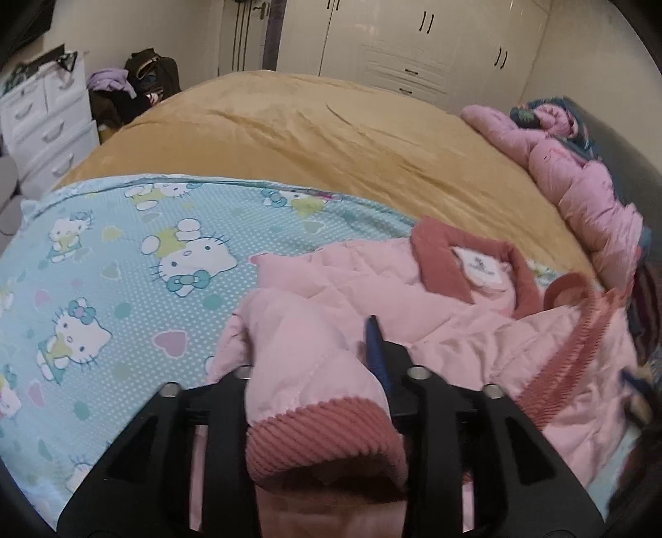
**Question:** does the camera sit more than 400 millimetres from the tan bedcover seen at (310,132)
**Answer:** yes

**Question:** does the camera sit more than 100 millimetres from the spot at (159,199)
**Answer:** yes

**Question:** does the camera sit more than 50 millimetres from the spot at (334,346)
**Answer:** yes

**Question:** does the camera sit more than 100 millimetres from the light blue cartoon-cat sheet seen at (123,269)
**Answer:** yes

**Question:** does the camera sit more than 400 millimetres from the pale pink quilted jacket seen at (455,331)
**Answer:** no

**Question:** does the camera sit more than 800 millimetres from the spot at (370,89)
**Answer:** yes

